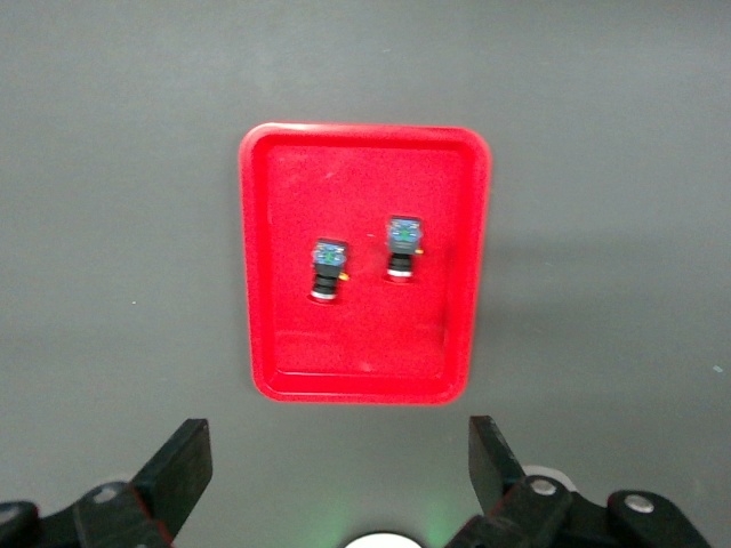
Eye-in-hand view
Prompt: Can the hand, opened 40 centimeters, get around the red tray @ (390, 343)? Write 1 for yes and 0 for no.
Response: 1

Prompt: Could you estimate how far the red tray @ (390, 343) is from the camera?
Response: It's about 55.5 centimeters away.

